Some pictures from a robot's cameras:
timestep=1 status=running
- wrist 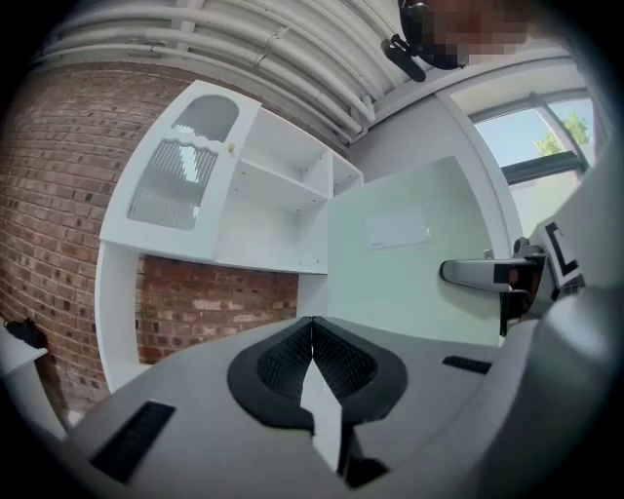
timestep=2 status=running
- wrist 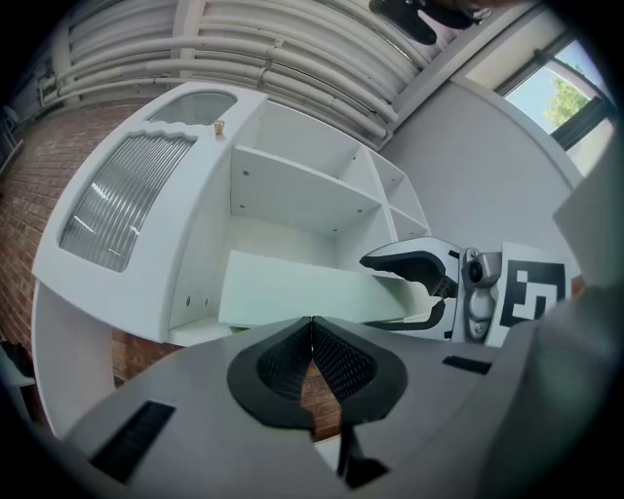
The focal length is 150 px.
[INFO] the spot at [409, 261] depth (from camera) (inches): 5.8
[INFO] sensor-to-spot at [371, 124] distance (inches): 34.8
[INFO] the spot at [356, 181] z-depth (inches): 20.2
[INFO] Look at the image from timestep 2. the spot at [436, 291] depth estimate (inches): 5.1
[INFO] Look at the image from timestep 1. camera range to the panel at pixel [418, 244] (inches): 6.5
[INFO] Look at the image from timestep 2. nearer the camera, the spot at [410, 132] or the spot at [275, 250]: spot at [275, 250]
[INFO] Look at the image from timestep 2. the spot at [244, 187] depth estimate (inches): 13.0
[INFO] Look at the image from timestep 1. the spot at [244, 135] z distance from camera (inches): 15.7
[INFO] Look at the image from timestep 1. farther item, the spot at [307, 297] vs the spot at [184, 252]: spot at [307, 297]
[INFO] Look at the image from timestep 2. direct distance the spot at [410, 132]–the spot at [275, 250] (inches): 59.5
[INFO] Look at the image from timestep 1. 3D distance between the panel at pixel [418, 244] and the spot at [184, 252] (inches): 17.5
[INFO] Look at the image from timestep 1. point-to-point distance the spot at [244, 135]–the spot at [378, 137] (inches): 55.6
